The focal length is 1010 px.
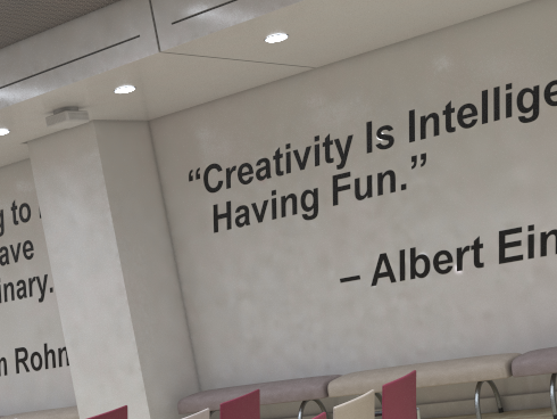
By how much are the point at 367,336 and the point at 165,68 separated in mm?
3267

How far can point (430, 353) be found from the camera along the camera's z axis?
944 cm

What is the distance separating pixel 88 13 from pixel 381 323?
3.96 m

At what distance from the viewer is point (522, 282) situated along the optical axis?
29.1 feet

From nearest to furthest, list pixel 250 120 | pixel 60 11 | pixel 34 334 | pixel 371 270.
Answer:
pixel 60 11 → pixel 371 270 → pixel 250 120 → pixel 34 334

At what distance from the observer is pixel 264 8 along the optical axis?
24.1 feet

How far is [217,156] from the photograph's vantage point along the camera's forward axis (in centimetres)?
1066

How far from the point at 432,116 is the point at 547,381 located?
261 cm

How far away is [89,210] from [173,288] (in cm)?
125

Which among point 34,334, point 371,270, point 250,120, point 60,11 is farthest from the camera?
point 34,334

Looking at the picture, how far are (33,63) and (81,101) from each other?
732mm

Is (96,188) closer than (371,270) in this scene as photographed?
No

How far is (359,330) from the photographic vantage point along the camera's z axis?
9.84 meters

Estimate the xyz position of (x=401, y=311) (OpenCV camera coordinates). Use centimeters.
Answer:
(118, 97, 957)

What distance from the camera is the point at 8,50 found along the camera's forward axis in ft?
29.0

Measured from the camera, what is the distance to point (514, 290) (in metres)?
8.93

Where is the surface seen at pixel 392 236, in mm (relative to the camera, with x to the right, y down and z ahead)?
(1092, 255, 9576)

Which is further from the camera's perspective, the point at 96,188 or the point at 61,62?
the point at 96,188

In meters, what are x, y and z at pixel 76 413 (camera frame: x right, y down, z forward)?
(-2.23, 2.26, 11.28)

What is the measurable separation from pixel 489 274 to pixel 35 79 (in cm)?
433

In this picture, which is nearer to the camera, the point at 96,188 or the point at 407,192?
the point at 407,192

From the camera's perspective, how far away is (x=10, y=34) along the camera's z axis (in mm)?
8504

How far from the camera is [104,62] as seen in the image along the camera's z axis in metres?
8.25
